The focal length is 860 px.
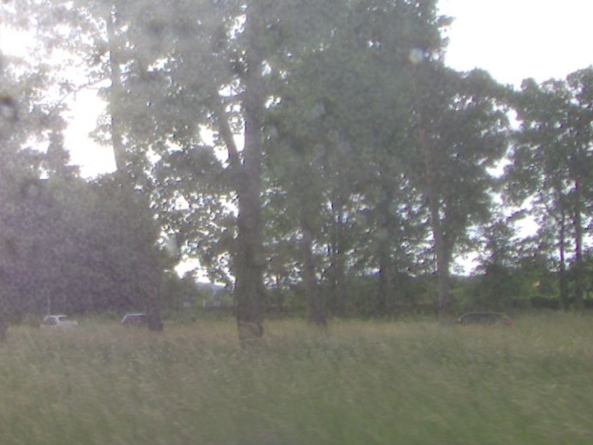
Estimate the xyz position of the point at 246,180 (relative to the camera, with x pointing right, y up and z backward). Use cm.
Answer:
(-113, 91, -1951)

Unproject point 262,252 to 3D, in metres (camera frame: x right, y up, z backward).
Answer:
(-0.77, -0.62, -19.42)

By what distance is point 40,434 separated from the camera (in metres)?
4.39

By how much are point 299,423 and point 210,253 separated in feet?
60.1

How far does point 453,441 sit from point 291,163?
17019 mm

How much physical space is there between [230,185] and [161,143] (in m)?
1.95

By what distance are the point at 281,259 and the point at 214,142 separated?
32.6 m

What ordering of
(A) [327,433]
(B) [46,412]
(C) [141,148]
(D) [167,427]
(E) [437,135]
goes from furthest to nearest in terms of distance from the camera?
(E) [437,135] > (C) [141,148] > (B) [46,412] > (D) [167,427] > (A) [327,433]

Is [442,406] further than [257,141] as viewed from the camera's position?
No

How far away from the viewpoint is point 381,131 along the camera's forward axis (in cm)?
1933

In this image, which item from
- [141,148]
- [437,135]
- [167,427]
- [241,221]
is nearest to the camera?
[167,427]

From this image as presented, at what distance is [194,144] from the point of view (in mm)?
23033

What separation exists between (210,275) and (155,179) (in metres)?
3.13

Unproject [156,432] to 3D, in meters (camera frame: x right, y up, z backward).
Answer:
(-0.73, -1.07, -4.49)

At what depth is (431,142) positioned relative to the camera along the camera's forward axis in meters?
51.3

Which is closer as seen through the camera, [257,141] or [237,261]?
[257,141]

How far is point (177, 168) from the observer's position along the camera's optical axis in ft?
65.9

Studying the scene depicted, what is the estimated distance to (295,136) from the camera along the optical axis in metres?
19.9

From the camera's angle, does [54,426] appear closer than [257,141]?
Yes

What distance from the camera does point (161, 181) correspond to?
63.1 ft

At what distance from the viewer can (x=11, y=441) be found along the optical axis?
4.52m

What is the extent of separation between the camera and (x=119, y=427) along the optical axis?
4.37 metres

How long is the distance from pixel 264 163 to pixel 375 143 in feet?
8.60
